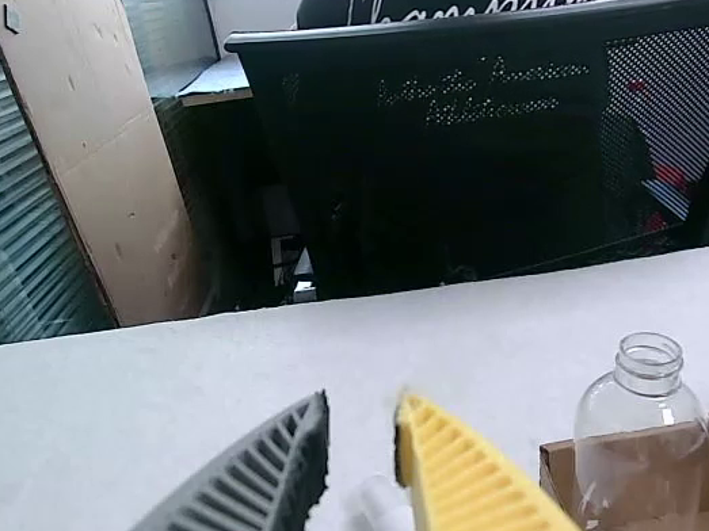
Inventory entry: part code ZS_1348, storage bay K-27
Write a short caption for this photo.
Gripper over a white tabletop
hey which is further back, pixel column 136, row 226 or pixel column 204, row 73
Of pixel column 136, row 226 and pixel column 204, row 73, the camera is farther from pixel column 204, row 73.
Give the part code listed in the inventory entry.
ZS_1348
Report the point-to-point distance between pixel column 388, row 191 and pixel column 204, row 73. Round it.
Straight-line distance, pixel column 388, row 191 to pixel column 204, row 73: 58 inches.
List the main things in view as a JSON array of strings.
["clear bottle", "brown cardboard box", "white tabletop", "yellow gripper finger", "dark grey gripper finger", "black mesh chair back", "small white object"]
Is pixel column 656, row 444 nearer to the camera than the point seen at column 90, row 151, or the other way round?
In the depth comparison of the point seen at column 90, row 151 and pixel column 656, row 444, the closer one is pixel column 656, row 444.
is pixel column 700, row 182 further away than 12 inches from cam
(yes/no)
yes
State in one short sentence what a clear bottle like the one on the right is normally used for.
It is normally used to hold liquids.
